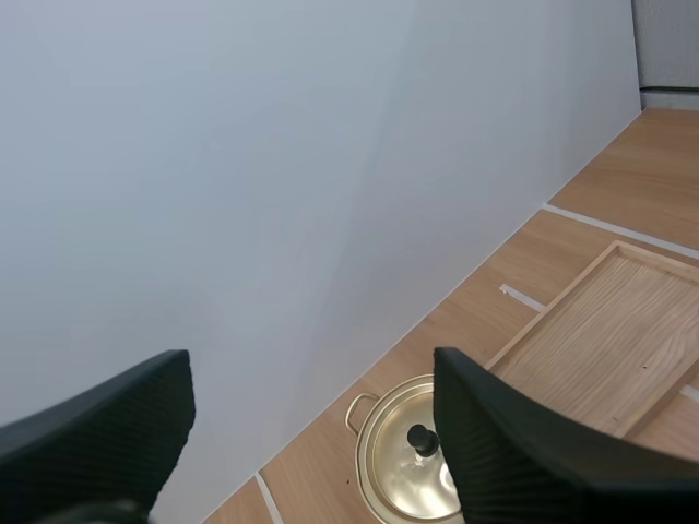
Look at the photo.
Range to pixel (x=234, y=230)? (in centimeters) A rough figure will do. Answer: 46 centimeters.
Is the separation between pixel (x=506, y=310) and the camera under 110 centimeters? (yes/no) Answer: Yes.
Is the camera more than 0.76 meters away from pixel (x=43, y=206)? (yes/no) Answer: No.
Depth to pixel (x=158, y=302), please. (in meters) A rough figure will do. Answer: 0.45 meters.
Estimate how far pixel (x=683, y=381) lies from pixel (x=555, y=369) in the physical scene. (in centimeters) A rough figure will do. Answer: 12 centimeters.
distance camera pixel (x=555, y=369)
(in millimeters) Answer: 498 millimeters.
